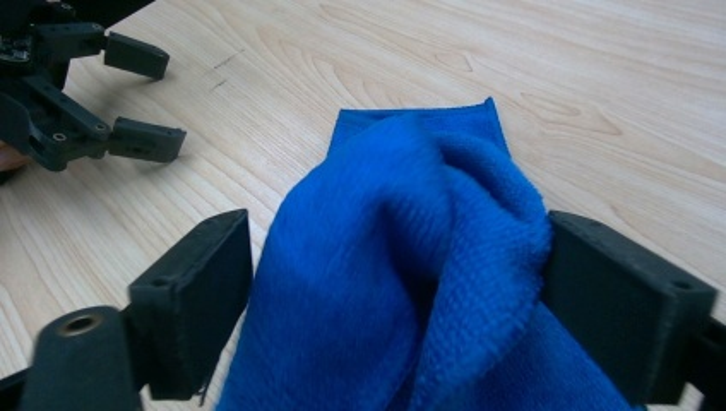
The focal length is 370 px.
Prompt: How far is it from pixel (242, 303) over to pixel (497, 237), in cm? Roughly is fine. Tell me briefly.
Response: They're about 7 cm apart.

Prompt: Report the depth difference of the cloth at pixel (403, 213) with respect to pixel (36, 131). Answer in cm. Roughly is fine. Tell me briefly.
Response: About -10 cm.

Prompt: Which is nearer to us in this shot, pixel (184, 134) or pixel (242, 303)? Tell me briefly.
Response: It looks like pixel (242, 303) is nearer.

